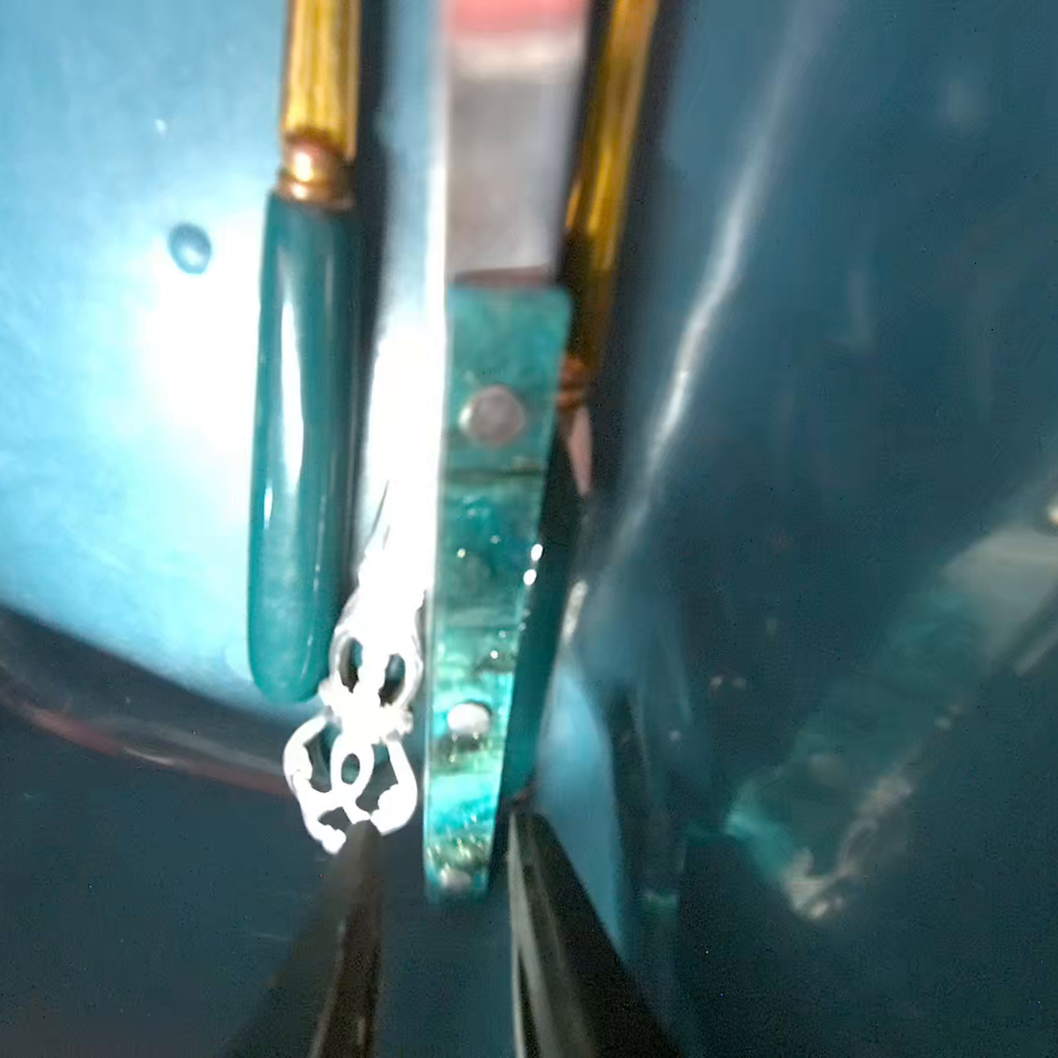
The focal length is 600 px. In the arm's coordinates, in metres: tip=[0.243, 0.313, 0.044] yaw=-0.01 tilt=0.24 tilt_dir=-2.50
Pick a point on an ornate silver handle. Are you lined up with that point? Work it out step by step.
Ornate silver handle: at (351, 761)
Spot straight below the gripper: (451, 834)
Offset right in the picture ≈ -0.021 m
Offset up in the picture ≈ 0.000 m
Picture right, in the arm's axes = (cos(yaw), sin(yaw)) = (cos(-0.01), sin(-0.01)) = (1.000, -0.010)
Picture up, in the arm's axes = (-sin(yaw), cos(yaw)) = (0.010, 1.000)
Move = offset right × picture right + offset up × picture up = -0.021 × (1.000, -0.010) + 0.000 × (0.010, 1.000) = (-0.021, 0.000) m
Target = tip + move = (0.243, 0.313) + (-0.021, 0.000) = (0.222, 0.313) m
Length of the move = √((-0.021)² + 0.000²) = 0.021 m
Lined up (within 0.02 m)? 0.021 ≥ 0.02, so no
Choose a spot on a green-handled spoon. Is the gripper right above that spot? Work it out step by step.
Green-handled spoon: at (295, 477)
Spot straight below the gripper: (451, 834)
Offset right in the picture ≈ -0.025 m
Offset up in the picture ≈ 0.055 m
Picture right, in the arm's axes = (cos(yaw), sin(yaw)) = (cos(-0.01), sin(-0.01)) = (1.000, -0.010)
Picture up, in the arm's axes = (-sin(yaw), cos(yaw)) = (0.010, 1.000)
Move = offset right × picture right + offset up × picture up = -0.025 × (1.000, -0.010) + 0.055 × (0.010, 1.000) = (-0.024, 0.055) m
Target = tip + move = (0.243, 0.313) + (-0.024, 0.055) = (0.219, 0.368) m
Length of the move = √((-0.024)² + 0.055²) = 0.060 m
Lined up (within 0.02 m)? 0.060 ≥ 0.02, so no
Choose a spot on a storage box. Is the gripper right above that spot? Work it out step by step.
Storage box: at (20, 366)
Spot straight below the gripper: (451, 834)
Offset right in the picture ≈ -0.072 m
Offset up in the picture ≈ 0.062 m
Picture right, in the arm's axes = (cos(yaw), sin(yaw)) = (cos(-0.01), sin(-0.01)) = (1.000, -0.010)
Picture up, in the arm's axes = (-sin(yaw), cos(yaw)) = (0.010, 1.000)
Move = offset right × picture right + offset up × picture up = -0.072 × (1.000, -0.010) + 0.062 × (0.010, 1.000) = (-0.071, 0.063) m
Target = tip + move = (0.243, 0.313) + (-0.071, 0.063) = (0.172, 0.376) m
Length of the move = √((-0.071)² + 0.063²) = 0.095 m
Lined up (within 0.02 m)? 0.095 ≥ 0.02, so no
